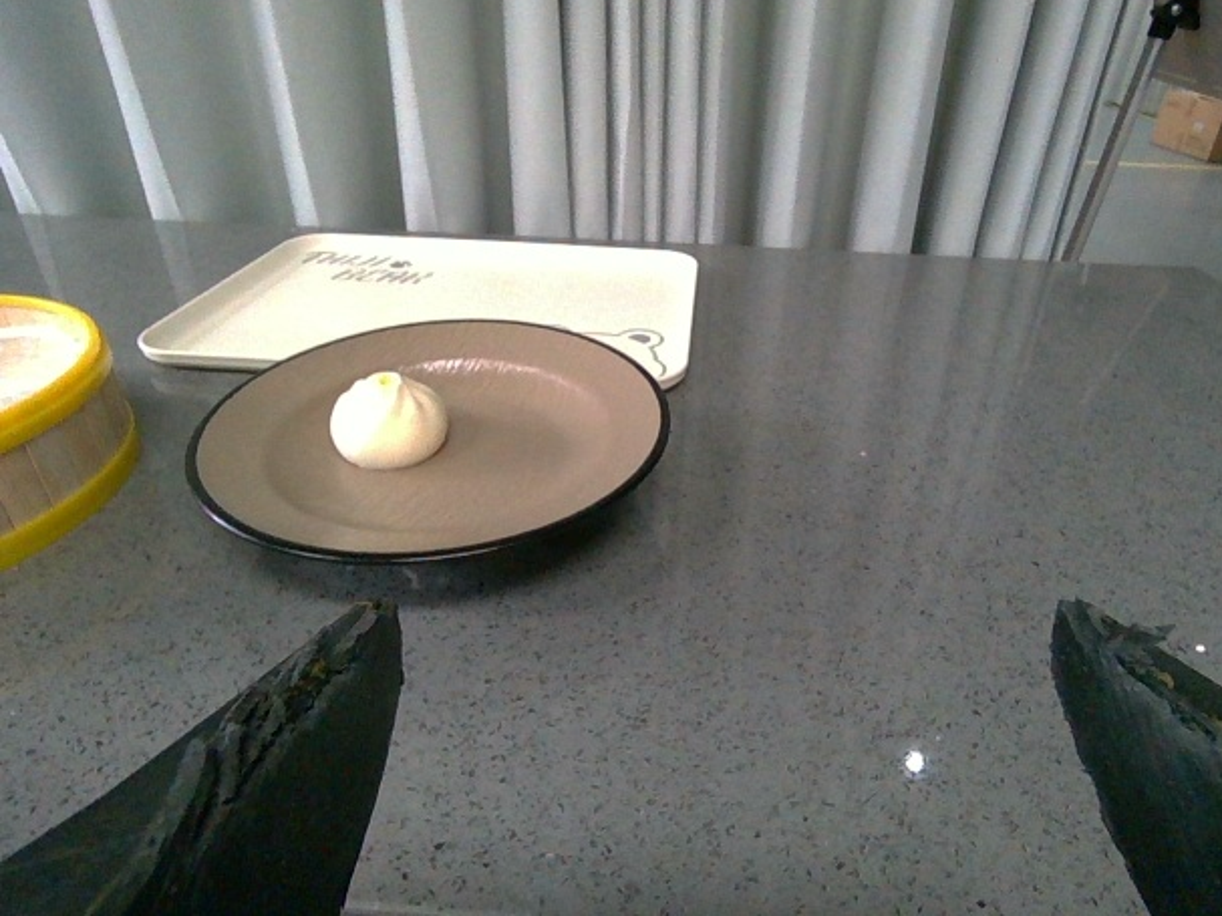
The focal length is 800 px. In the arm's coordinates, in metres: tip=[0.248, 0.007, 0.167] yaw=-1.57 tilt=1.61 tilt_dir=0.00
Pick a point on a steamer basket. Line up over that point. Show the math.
Steamer basket: pixel (69, 437)
Where the gripper would land: below the picture
Offset right in the picture ~ -0.280 m
Offset up in the picture ~ 0.251 m
Picture right, in the arm's axes = (cos(yaw), sin(yaw)) = (cos(-1.57), sin(-1.57)) = (0.001, -1.000)
Picture up, in the arm's axes = (-sin(yaw), cos(yaw)) = (1.000, 0.001)
Move = offset right * picture right + offset up * picture up = -0.280 * (0.001, -1.000) + 0.251 * (1.000, 0.001) = (0.251, 0.280) m
Target = tip + move = (0.248, 0.007) + (0.251, 0.280) = (0.499, 0.287) m
Length of the move = sqrt(0.251**2 + 0.280**2) = 0.376 m
Lined up before moving (within 0.02 m)? 0.376 >= 0.02, so no
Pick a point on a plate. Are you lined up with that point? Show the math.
Plate: pixel (556, 421)
Where the gripper would land: below the picture
Offset right in the picture ~ -0.058 m
Offset up in the picture ~ 0.306 m
Picture right, in the arm's axes = (cos(yaw), sin(yaw)) = (cos(-1.57), sin(-1.57)) = (0.001, -1.000)
Picture up, in the arm's axes = (-sin(yaw), cos(yaw)) = (1.000, 0.001)
Move = offset right * picture right + offset up * picture up = -0.058 * (0.001, -1.000) + 0.306 * (1.000, 0.001) = (0.306, 0.058) m
Target = tip + move = (0.248, 0.007) + (0.306, 0.058) = (0.554, 0.065) m
Length of the move = sqrt(0.306**2 + 0.058**2) = 0.311 m
Lined up (within 0.02 m)? 0.311 >= 0.02, so no
